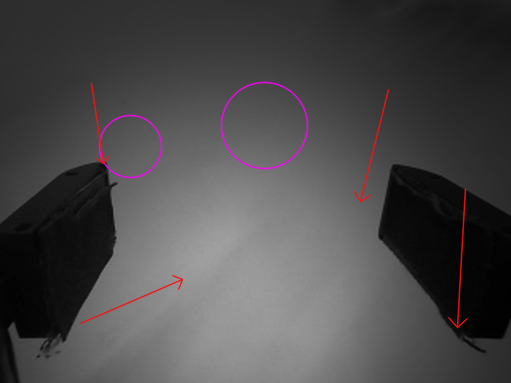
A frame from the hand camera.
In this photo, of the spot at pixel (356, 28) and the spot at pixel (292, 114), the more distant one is the spot at pixel (356, 28).
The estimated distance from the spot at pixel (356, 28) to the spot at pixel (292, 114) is 12.9cm.
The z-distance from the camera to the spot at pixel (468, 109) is 25.3cm.
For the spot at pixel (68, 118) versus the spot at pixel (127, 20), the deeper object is the spot at pixel (127, 20).
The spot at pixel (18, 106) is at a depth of 19.8cm.
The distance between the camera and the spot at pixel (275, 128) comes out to 21.7cm.
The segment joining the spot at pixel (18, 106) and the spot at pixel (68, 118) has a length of 3.3cm.
